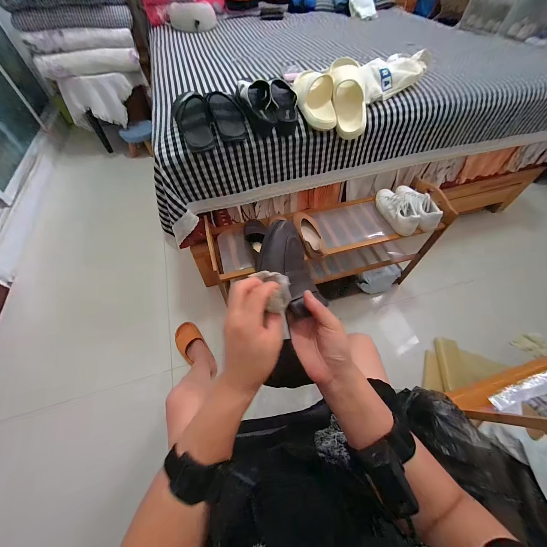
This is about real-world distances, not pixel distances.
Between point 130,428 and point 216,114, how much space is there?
42.87 inches

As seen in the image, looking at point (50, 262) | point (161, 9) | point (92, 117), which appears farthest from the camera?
point (92, 117)

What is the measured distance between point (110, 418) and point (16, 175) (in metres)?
1.647

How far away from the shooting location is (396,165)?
974 mm

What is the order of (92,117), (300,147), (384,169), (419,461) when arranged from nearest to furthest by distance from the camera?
(419,461) < (300,147) < (384,169) < (92,117)

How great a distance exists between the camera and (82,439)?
0.775 meters

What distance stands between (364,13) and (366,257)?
1828mm

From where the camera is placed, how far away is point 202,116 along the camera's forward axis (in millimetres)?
688

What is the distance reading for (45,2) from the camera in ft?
4.034

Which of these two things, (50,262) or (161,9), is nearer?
(50,262)

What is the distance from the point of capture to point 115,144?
6.030 feet

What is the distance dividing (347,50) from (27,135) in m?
2.174

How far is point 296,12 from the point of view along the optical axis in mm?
1680

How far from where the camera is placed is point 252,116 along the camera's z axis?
0.697 m

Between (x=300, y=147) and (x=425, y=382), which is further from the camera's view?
(x=425, y=382)

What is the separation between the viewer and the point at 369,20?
5.395 ft

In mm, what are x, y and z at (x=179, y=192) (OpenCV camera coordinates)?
(-305, -264, 766)

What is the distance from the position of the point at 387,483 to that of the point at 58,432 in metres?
1.037

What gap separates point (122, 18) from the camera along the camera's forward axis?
56.51 inches

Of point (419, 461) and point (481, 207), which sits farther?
point (481, 207)

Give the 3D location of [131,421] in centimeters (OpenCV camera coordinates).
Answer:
(-51.0, 53.3, 85.1)

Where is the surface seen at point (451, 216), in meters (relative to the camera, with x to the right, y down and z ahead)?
(0.673, -0.214, 0.892)

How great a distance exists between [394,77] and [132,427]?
1530 mm
